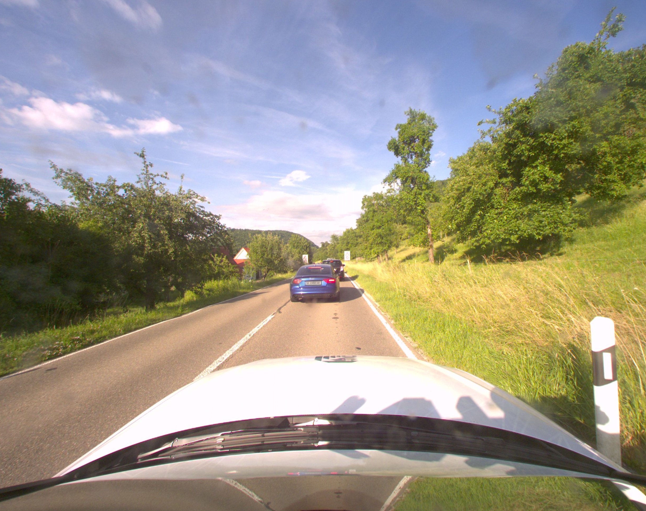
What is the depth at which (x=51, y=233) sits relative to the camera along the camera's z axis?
7.42 meters

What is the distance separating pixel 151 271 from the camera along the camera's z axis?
1332 cm

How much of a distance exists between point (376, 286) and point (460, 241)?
4818mm

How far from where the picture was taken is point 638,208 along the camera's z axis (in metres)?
11.3

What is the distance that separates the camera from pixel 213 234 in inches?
592

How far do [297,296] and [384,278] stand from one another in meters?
6.70

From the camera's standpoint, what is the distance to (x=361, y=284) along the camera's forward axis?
14.8 meters

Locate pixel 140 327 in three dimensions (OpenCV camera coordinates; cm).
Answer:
(-459, 180, 663)

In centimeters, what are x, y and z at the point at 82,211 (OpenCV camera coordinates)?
(-962, -174, 1064)

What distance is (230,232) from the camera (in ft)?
48.9

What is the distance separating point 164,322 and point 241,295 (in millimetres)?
5948

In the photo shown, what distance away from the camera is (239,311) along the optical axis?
7977mm

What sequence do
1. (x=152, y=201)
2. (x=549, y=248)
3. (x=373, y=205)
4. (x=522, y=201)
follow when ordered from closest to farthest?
(x=522, y=201), (x=549, y=248), (x=152, y=201), (x=373, y=205)

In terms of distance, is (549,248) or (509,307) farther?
(549,248)

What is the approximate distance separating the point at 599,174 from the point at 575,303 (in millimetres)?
9427

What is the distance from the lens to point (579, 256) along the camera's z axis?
886 cm

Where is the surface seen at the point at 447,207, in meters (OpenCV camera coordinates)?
(6.17, -2.31, 12.43)

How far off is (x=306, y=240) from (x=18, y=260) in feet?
193

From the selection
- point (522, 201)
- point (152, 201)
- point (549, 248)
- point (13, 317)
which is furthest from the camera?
point (152, 201)

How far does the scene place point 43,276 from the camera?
678cm

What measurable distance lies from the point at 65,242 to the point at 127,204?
4.84 meters

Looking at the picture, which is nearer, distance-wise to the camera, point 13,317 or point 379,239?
point 13,317

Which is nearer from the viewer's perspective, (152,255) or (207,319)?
(207,319)
